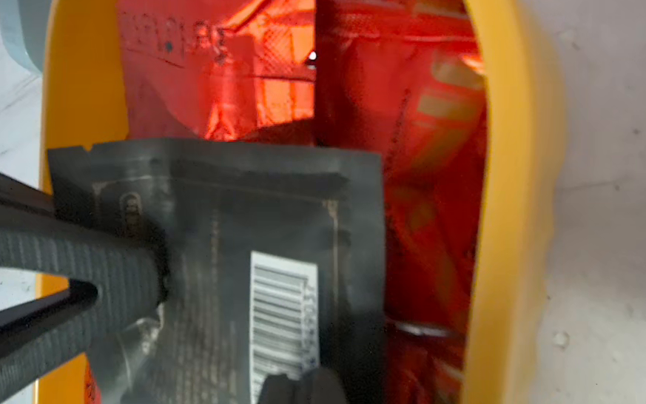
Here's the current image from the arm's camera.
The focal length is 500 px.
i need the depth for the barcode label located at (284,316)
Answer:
approx. 10.2 cm
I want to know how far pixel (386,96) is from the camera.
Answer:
approx. 9.5 cm
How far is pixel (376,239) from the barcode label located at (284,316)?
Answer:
approx. 2.5 cm
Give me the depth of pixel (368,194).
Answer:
approx. 8.9 cm
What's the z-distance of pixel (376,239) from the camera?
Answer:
approx. 9.0 cm
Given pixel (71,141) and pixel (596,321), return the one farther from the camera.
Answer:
pixel (71,141)
